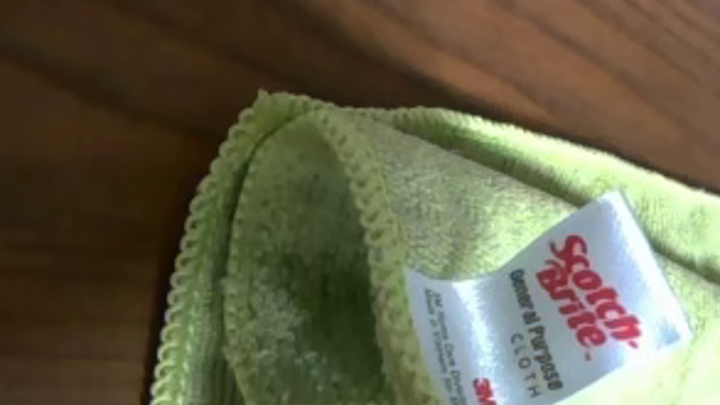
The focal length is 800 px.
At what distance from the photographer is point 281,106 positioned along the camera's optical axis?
0.139 meters

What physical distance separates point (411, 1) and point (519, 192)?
44 mm

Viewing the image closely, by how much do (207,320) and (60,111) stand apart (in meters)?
0.038

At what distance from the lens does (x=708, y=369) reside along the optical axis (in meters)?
0.210

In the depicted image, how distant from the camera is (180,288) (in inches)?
5.17

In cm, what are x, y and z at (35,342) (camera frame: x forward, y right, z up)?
(12.1, -4.6, -2.1)

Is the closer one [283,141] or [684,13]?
[283,141]

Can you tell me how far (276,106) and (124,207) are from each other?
1.17 inches

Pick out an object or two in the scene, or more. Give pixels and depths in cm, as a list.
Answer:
- white tag [546, 310]: 13.5 cm

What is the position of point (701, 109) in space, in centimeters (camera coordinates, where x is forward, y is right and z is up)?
(23.5, 10.4, 2.9)

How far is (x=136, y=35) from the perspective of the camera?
0.128 metres

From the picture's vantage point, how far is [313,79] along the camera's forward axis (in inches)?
5.83

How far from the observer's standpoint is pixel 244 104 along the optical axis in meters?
0.140

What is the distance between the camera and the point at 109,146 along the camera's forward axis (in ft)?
0.414

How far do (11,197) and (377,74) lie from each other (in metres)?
0.069

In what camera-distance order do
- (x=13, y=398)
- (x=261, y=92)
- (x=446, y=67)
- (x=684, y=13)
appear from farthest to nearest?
1. (x=684, y=13)
2. (x=446, y=67)
3. (x=261, y=92)
4. (x=13, y=398)

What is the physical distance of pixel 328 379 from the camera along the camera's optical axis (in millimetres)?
140

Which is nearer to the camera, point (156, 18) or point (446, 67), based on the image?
point (156, 18)
